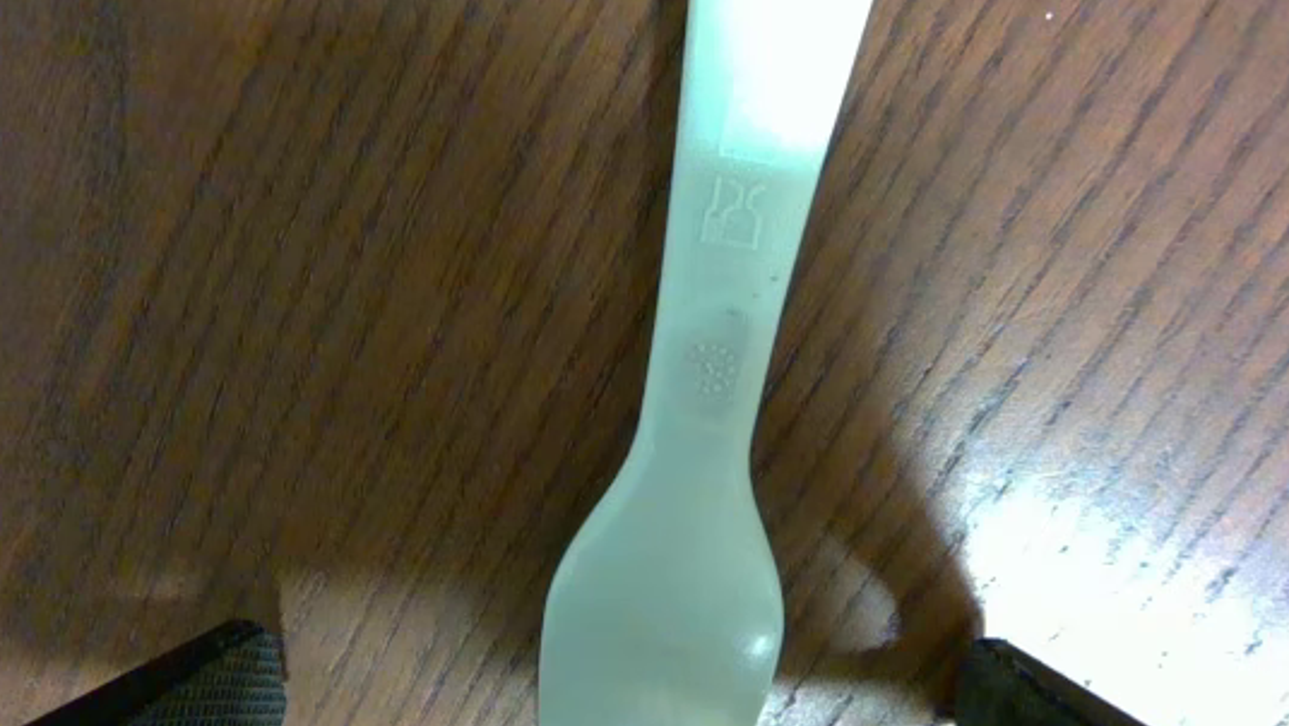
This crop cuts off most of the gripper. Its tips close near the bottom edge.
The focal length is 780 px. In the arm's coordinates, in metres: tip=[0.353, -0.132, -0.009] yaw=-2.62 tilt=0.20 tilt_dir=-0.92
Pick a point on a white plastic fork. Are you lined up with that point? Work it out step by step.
White plastic fork: pixel (662, 616)
Going straight down, the gripper lands at: (609, 694)
Error right in the picture: about 0.006 m
Error up in the picture: about 0.011 m
Picture right, in the arm's axes = (cos(yaw), sin(yaw)) = (cos(-2.62), sin(-2.62)) = (-0.867, -0.498)
Picture up, in the arm's axes = (-sin(yaw), cos(yaw)) = (0.498, -0.867)
Move = error right * picture right + error up * picture up = 0.006 * (-0.867, -0.498) + 0.011 * (0.498, -0.867) = (0.000, -0.013) m
Target = tip + move = (0.353, -0.132) + (0.000, -0.013) = (0.353, -0.145) m
Length of the move = sqrt(0.000^2 + (-0.013)^2) = 0.013 m
Lined up (within 0.02 m)? 0.013 < 0.02, so yes
